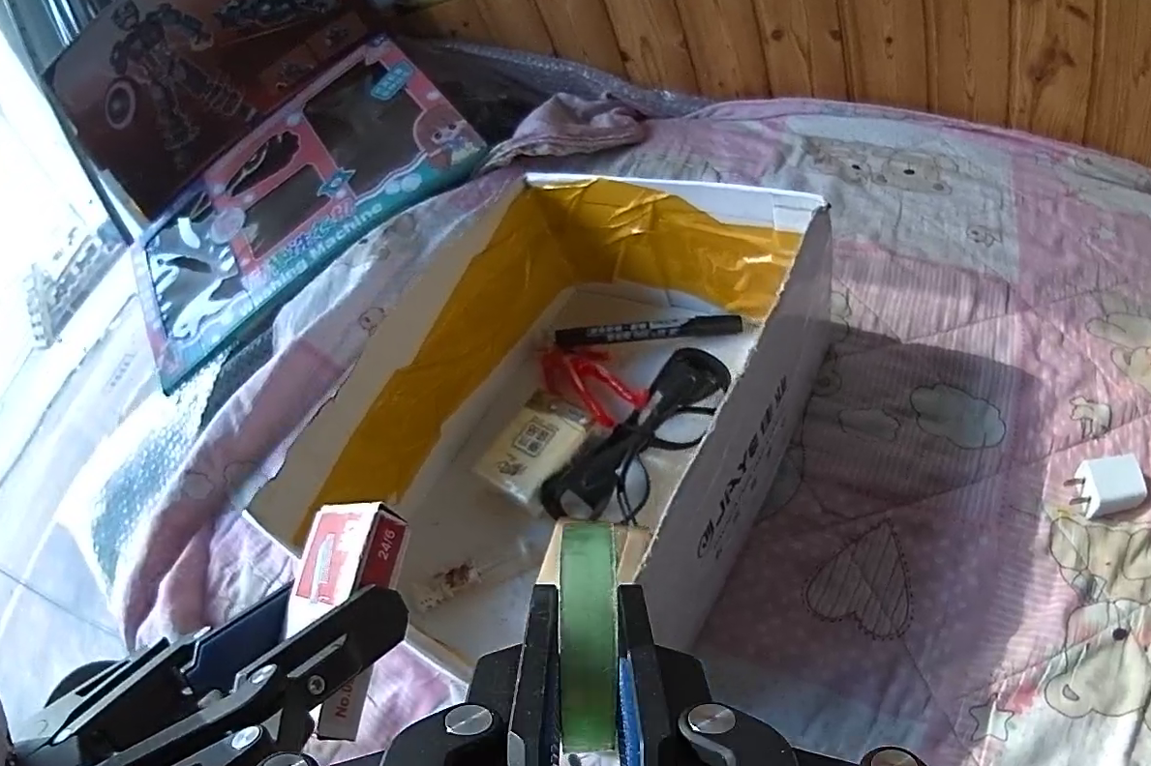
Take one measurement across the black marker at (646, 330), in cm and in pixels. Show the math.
Real size ≈ 13.9 cm
Endpoints: (554, 338), (744, 322)
Size in the image = √((744 − 554)² + (338 − 322)²) = 191 px
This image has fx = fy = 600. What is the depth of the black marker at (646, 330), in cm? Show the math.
Depth = focal length × real size ÷ size in the image = 600 × 13.9 ÷ 191 = 43.7 cm
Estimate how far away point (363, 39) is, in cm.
64.7
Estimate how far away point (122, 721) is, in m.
0.126
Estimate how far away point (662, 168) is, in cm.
58.1
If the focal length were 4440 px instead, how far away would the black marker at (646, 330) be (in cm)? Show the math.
Depth = focal length × real size ÷ size in the image = 4440 × 13.9 ÷ 191 = 323.1 cm
